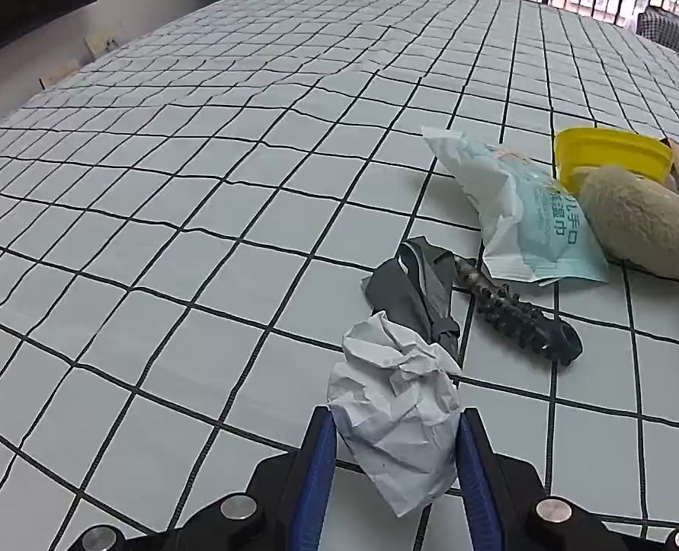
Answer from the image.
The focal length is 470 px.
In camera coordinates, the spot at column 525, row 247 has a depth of 192 mm.
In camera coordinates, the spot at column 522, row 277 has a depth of 189 mm.
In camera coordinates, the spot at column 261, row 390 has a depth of 168 mm.
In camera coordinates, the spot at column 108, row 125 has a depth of 349 mm.
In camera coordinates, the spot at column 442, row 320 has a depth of 172 mm.
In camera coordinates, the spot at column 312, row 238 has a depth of 230 mm.
